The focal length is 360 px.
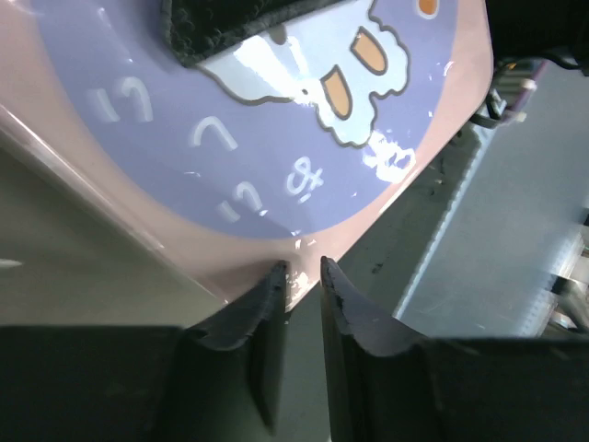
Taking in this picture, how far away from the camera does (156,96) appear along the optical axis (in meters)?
0.107

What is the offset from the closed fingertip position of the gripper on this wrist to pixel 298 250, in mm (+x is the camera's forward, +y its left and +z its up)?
(4, 1, 7)

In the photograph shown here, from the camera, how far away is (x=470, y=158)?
0.330 metres

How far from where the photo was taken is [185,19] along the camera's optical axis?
0.094m

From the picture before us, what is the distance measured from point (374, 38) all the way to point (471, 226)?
0.284m

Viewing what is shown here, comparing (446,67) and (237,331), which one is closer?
(237,331)

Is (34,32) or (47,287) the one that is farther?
(47,287)

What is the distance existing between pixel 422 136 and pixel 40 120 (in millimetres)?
152

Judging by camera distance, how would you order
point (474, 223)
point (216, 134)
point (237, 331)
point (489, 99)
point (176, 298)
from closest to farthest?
1. point (237, 331)
2. point (216, 134)
3. point (176, 298)
4. point (489, 99)
5. point (474, 223)

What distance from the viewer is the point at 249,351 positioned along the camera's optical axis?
0.182 feet

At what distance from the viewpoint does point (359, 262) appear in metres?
0.276

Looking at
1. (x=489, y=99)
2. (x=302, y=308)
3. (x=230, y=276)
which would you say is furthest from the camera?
(x=489, y=99)

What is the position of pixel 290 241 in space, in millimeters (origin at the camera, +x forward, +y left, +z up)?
(149, 4, -8)

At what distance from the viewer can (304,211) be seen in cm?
14.9

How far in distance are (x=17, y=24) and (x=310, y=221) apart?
0.110 meters

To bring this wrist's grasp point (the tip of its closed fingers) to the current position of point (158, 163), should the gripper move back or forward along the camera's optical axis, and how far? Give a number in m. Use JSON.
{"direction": "back", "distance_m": 0.036}

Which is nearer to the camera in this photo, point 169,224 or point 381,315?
point 381,315

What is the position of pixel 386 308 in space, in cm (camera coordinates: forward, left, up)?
(31.2, -7.5, -7.6)

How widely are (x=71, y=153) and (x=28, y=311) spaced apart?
0.093 meters

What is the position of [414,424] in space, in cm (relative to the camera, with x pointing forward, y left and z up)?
(3.1, -1.0, -1.8)

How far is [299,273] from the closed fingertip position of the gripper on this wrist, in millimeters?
9

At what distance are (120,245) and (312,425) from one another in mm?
220

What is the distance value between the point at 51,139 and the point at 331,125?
0.094 m

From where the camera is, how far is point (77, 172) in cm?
10.3

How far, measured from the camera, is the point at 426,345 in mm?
33

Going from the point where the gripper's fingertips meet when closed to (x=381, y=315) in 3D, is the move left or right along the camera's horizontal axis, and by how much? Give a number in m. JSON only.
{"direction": "right", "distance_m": 0.019}

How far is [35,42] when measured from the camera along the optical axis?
0.090 metres
